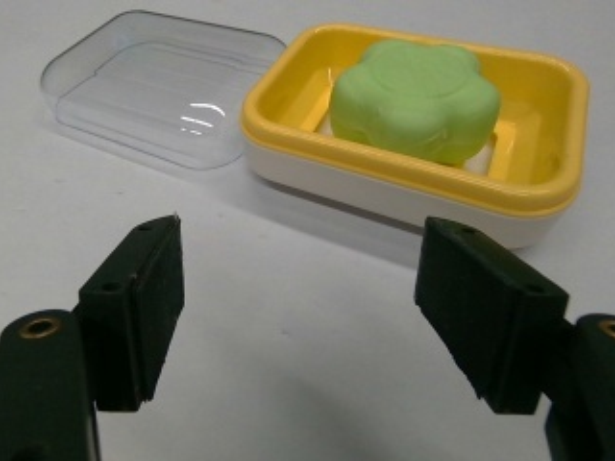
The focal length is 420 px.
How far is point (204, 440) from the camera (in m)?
0.132
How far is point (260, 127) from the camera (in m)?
0.168
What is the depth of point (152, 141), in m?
0.223
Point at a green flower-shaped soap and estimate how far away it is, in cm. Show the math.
Location: (418, 98)
Edge pixels: (339, 76), (497, 118)
Span in pixels = √((497 − 339)² + (118 − 76)²) = 163 px
True span ≈ 6.3 cm
Distance from the camera = focal length × true span / span in pixels = 420 × 6.3 / 163 = 16.2 cm
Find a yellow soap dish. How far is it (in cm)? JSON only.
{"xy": [562, 106], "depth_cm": 17.0}
